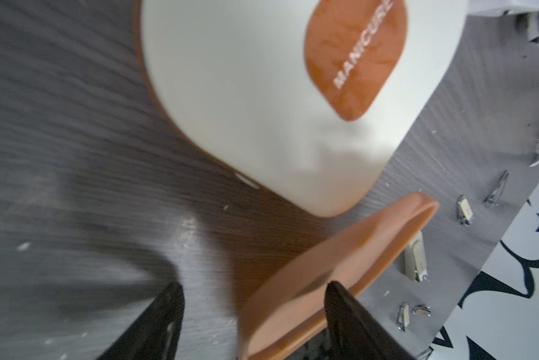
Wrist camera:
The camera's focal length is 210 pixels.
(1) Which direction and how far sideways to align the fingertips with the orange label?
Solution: Right: 3 centimeters.
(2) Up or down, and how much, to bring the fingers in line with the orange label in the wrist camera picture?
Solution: Up: 10 centimeters.
